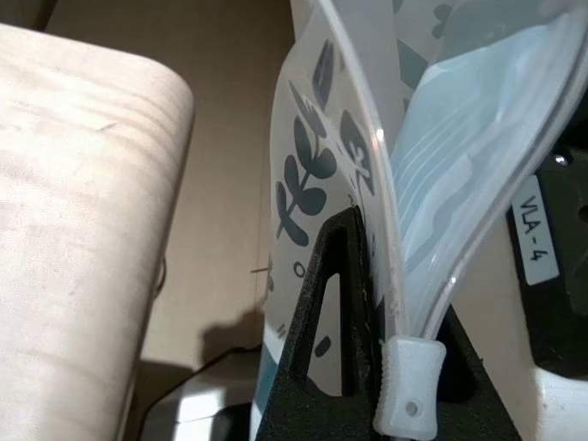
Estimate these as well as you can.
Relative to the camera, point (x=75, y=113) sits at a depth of 34.7 cm.
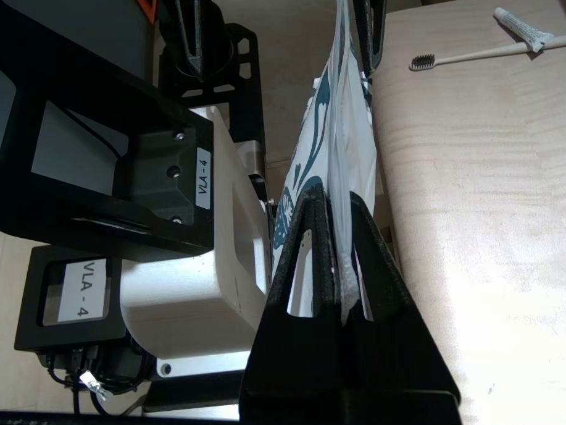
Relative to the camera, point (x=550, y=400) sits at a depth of 28.0 cm.
